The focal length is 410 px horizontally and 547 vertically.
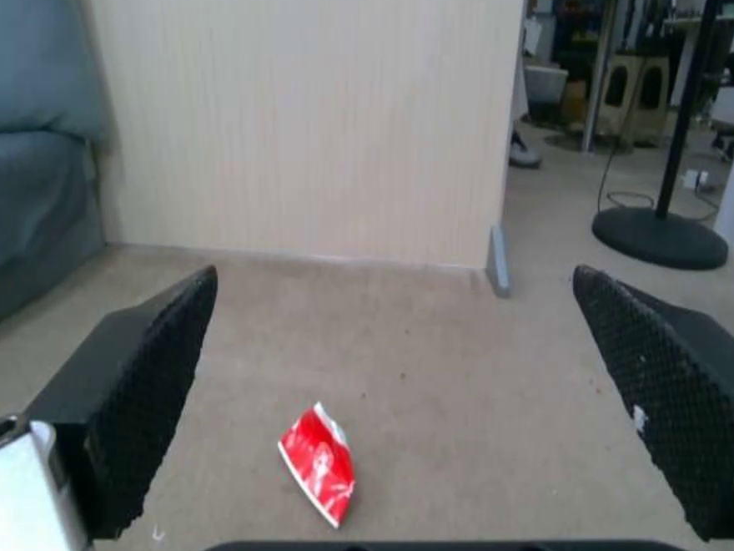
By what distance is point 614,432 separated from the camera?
28.90 inches

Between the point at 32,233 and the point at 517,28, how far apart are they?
1242mm

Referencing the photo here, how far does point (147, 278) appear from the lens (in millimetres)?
1157

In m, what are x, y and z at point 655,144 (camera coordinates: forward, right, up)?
(3.036, 2.139, 0.732)

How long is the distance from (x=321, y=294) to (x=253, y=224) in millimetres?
325

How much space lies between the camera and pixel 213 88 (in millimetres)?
1120

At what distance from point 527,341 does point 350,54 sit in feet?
2.28

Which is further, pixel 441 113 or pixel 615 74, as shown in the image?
pixel 615 74

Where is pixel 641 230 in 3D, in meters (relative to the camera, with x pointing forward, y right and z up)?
(1.449, 0.972, 0.121)

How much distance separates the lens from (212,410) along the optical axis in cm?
74.2

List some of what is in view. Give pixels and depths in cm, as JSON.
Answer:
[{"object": "carton", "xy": [318, 466], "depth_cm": 60.5}]

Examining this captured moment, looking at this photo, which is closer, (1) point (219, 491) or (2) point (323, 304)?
(1) point (219, 491)

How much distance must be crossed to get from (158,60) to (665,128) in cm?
383.7

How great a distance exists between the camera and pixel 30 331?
93.7 cm

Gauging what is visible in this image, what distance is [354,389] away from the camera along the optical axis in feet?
2.63

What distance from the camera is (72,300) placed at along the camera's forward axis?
1.05 metres

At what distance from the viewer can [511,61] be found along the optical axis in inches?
40.40

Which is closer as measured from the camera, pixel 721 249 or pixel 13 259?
pixel 13 259
